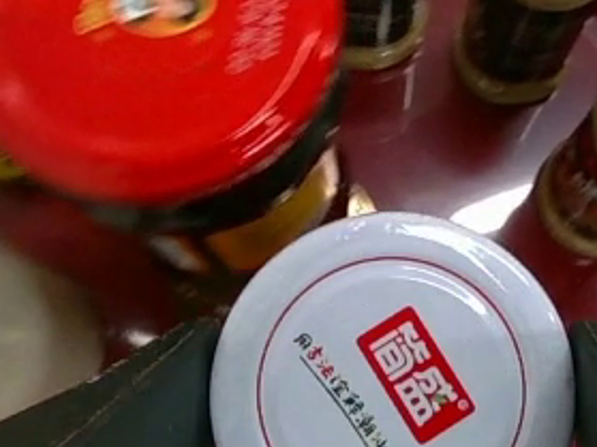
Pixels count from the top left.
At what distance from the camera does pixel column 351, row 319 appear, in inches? Roughly 5.2 in.
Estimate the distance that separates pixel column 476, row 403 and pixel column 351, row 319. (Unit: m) Estimated: 0.023 m.
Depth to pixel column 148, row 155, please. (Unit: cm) Roughly 13.9 cm from the viewpoint.
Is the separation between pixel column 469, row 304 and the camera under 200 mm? yes
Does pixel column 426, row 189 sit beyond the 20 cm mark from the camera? yes
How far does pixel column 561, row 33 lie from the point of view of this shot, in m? The camera is 0.231 m from pixel column 561, row 33.
